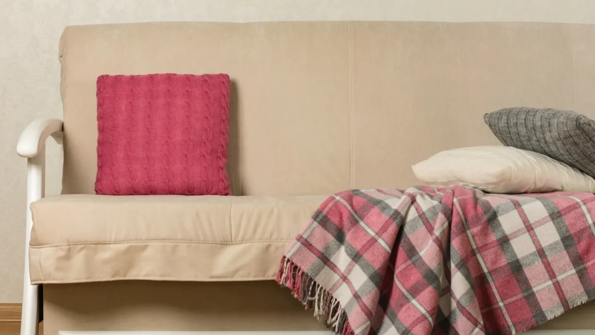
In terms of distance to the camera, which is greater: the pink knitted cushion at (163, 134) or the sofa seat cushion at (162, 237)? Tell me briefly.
Probably the pink knitted cushion.
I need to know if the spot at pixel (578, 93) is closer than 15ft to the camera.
Yes.
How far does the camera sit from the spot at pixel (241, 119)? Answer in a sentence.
That's 9.8ft.
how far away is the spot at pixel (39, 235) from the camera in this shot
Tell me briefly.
Depth: 7.5ft.
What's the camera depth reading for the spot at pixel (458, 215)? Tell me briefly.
7.1ft, roughly.
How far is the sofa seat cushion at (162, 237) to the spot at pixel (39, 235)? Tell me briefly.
Straight line: 1.1ft.
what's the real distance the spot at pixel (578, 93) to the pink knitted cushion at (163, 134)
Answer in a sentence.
I'd say 5.0ft.
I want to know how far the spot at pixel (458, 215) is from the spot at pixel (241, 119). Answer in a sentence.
I get 3.5ft.
